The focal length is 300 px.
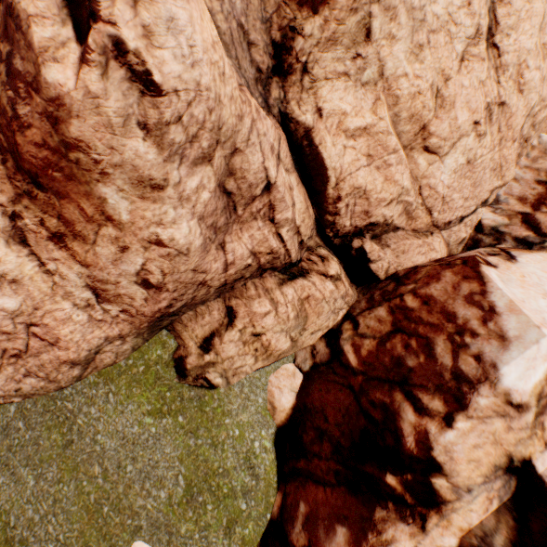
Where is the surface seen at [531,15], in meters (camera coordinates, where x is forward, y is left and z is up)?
(4.51, -4.12, 4.13)

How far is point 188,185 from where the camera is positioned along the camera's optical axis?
130 inches

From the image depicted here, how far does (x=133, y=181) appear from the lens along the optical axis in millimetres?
3073

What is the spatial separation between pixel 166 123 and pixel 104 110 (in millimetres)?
514

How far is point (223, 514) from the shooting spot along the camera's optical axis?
4.50 metres

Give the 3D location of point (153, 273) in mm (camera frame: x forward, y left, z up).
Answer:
(3835, 1526, 8)

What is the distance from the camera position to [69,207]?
10.9ft

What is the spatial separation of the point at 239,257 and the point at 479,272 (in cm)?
346

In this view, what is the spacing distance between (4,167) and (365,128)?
4.51 metres

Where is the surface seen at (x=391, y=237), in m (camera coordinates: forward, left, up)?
(5.29, -2.13, 0.66)

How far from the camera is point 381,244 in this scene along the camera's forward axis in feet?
17.3

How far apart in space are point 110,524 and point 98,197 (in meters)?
4.58

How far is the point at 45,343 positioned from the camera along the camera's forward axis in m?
4.32

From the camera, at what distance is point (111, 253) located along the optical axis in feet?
11.9

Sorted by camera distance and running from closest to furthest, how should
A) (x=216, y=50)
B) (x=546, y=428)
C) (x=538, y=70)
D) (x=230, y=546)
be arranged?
1. (x=216, y=50)
2. (x=546, y=428)
3. (x=230, y=546)
4. (x=538, y=70)

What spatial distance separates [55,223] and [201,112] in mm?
2148

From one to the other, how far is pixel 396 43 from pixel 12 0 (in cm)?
433

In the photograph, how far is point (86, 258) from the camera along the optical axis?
3.69 metres

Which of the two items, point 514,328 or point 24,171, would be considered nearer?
point 24,171

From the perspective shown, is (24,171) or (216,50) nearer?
(216,50)

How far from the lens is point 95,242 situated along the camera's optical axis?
3.54 metres

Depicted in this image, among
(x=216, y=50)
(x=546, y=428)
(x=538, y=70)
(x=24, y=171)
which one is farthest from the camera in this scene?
(x=538, y=70)

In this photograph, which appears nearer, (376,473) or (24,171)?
(24,171)
